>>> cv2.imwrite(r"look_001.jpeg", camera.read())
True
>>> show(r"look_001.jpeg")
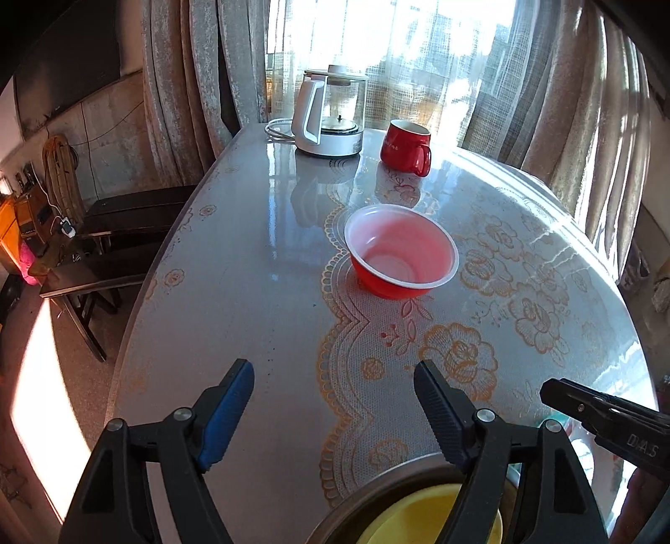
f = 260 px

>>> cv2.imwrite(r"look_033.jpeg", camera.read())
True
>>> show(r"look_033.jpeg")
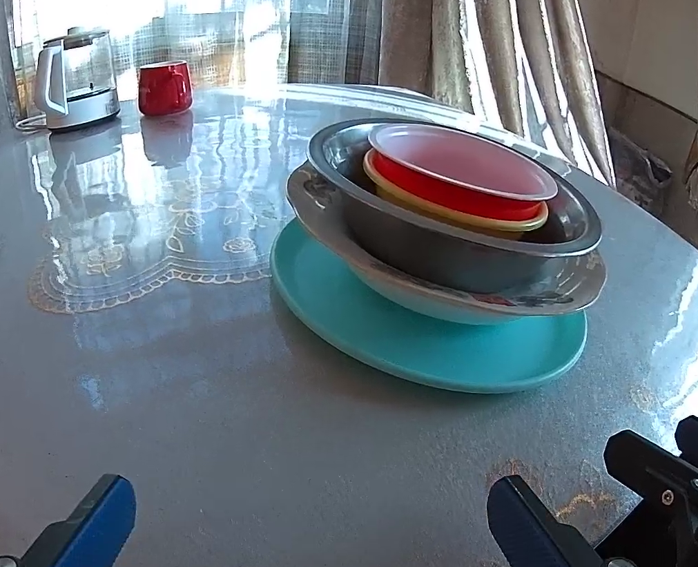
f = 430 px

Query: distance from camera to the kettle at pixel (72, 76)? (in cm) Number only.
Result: 50
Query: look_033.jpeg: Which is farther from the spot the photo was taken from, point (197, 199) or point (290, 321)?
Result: point (197, 199)
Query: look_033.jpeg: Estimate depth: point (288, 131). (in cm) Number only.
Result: 53
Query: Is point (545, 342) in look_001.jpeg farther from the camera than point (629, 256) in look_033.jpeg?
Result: No.
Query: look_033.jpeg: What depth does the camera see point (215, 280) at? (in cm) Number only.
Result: 24
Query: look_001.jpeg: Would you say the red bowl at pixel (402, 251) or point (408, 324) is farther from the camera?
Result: red bowl at pixel (402, 251)
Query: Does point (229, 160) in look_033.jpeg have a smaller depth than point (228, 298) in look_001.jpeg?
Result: No.
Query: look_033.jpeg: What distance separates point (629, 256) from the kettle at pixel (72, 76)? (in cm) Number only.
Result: 78
